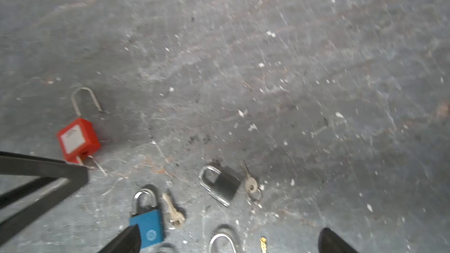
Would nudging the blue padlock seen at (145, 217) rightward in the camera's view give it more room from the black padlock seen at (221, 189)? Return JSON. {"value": "no"}
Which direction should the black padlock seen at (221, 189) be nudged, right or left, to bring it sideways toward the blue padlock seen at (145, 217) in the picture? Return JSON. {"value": "left"}
